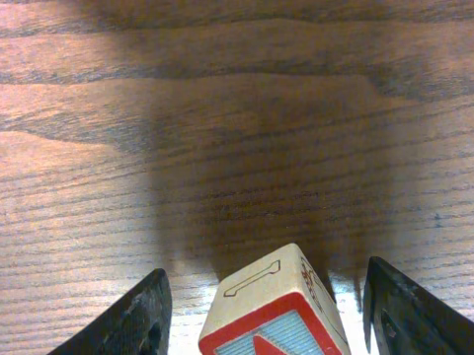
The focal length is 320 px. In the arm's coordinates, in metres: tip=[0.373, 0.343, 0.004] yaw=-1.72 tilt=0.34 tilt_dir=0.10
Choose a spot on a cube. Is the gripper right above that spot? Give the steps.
Cube: pixel (273, 315)
Where the gripper would land: (258, 293)
Offset right in the picture ≈ 0.005 m
Offset up in the picture ≈ 0.004 m
Picture right, in the arm's axes = (cos(yaw), sin(yaw)) = (cos(-1.72), sin(-1.72)) = (-0.149, -0.989)
Picture up, in the arm's axes = (-sin(yaw), cos(yaw)) = (0.989, -0.149)
Move = offset right × picture right + offset up × picture up = 0.005 × (-0.149, -0.989) + 0.004 × (0.989, -0.149) = (0.003, -0.006) m
Goal = tip + move = (0.373, 0.343) + (0.003, -0.006) = (0.376, 0.337) m
Distance to move = √(0.003² + (-0.006)²) = 0.007 m
Lined up (within 0.02 m)? 0.007 < 0.02, so yes
